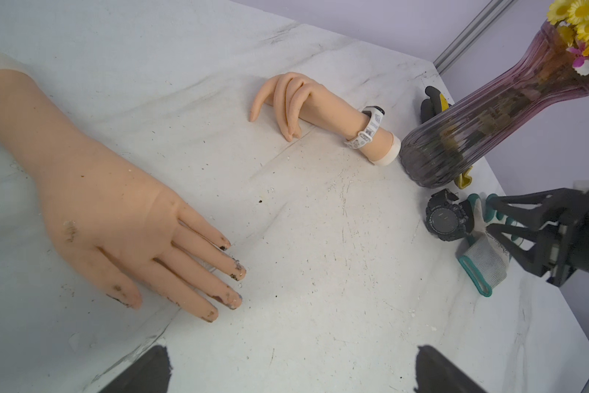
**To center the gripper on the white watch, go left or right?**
right

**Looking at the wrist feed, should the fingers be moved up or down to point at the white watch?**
up

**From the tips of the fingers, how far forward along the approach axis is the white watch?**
0.277 meters

